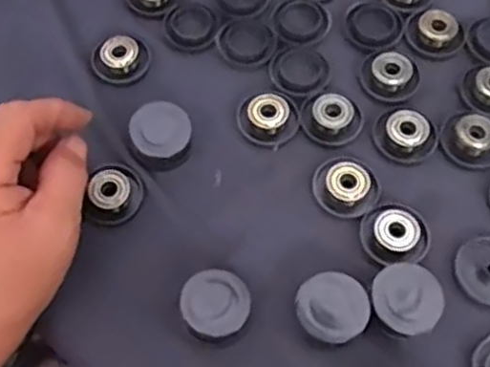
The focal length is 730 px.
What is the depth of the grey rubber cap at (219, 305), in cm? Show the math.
Edge pixels: (179, 304), (251, 304)
Actual size ~ 3.5 cm
Size in the image = 251 - 179 = 72 px
Depth = focal length * actual size / size in the image = 730 * 3.5 / 72 = 35.5 cm
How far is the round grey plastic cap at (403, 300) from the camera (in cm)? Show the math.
Edge pixels: (371, 300), (445, 300)
Actual size ~ 3.5 cm
Size in the image = 445 - 371 = 74 px
Depth = focal length * actual size / size in the image = 730 * 3.5 / 74 = 34.5 cm
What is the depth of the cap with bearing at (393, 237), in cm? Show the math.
Edge pixels: (359, 234), (428, 234)
Actual size ~ 3.4 cm
Size in the image = 428 - 359 = 69 px
Depth = focal length * actual size / size in the image = 730 * 3.4 / 69 = 36.0 cm
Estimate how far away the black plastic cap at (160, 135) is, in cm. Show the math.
Edge pixels: (160, 101), (160, 170)
Actual size ~ 3.7 cm
Size in the image = 170 - 101 = 69 px
Depth = focal length * actual size / size in the image = 730 * 3.7 / 69 = 39.1 cm
